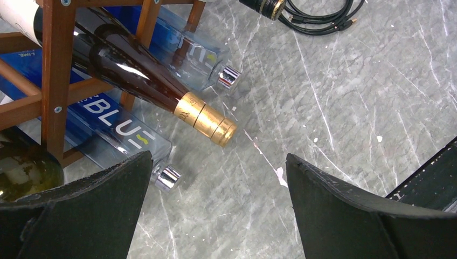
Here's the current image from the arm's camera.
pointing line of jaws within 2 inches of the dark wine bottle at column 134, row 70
No.
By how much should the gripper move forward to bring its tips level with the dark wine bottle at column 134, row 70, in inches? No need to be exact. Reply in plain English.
Something like 4 inches.
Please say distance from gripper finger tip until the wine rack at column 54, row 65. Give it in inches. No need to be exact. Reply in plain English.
Approximately 7 inches.
